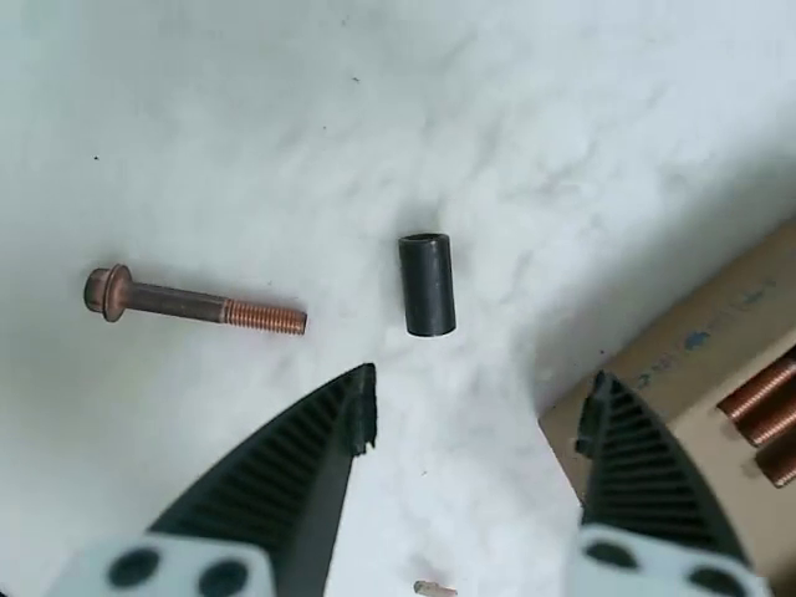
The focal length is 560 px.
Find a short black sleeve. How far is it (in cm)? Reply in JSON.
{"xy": [425, 284], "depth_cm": 18.9}
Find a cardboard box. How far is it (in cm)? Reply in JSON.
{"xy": [678, 361], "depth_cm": 18.5}
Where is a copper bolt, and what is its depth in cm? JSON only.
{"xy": [193, 302], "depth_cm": 19.4}
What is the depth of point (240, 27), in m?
0.181
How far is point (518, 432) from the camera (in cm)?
22.0
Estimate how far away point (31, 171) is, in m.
0.191
